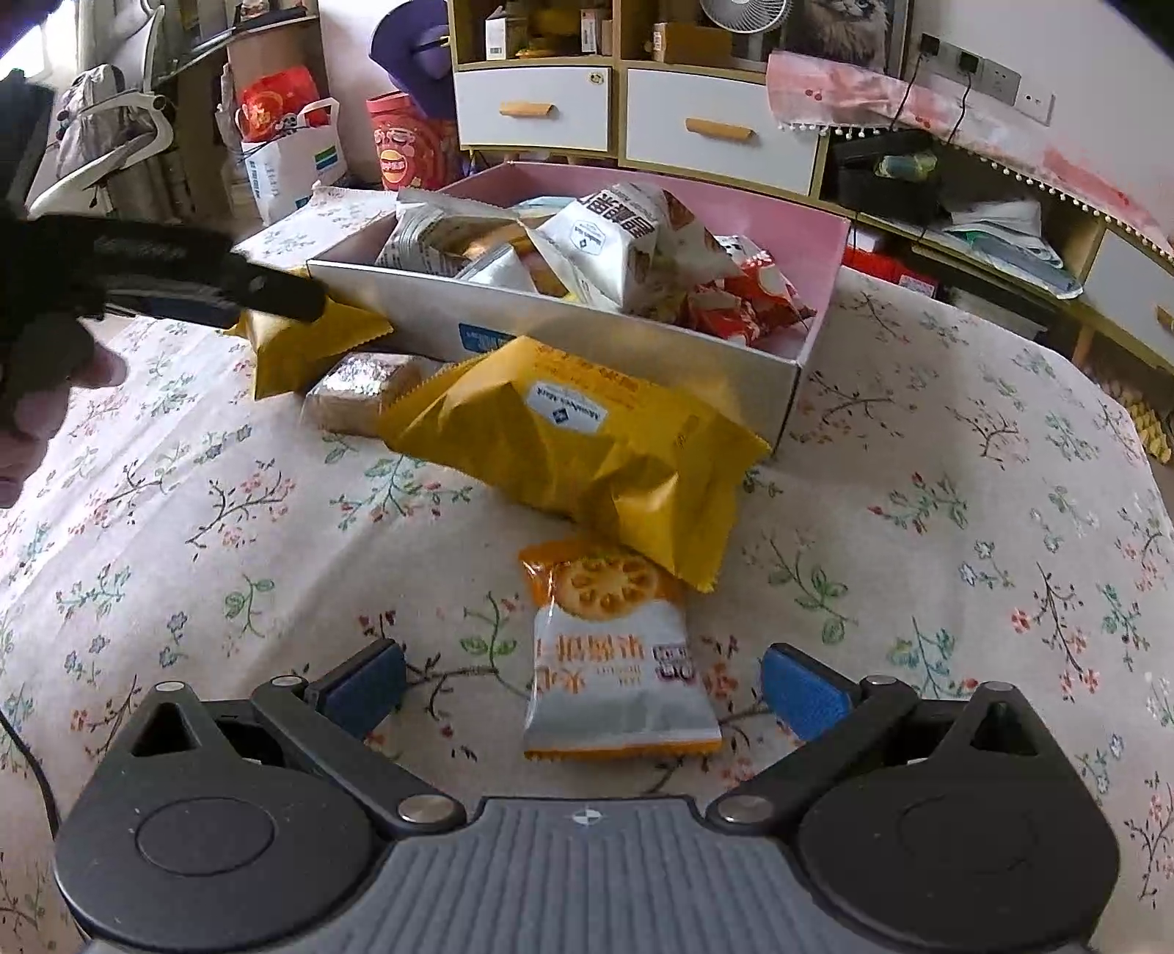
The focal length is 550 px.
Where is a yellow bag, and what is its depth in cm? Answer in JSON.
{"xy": [625, 455], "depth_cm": 14.8}
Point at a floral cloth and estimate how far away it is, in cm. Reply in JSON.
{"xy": [955, 514], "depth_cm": 18.5}
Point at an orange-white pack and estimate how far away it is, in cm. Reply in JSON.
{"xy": [617, 687], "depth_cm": 13.1}
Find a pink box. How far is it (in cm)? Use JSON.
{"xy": [446, 319], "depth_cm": 21.9}
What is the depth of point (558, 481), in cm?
16.0
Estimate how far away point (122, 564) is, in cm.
17.1
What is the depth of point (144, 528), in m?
0.184
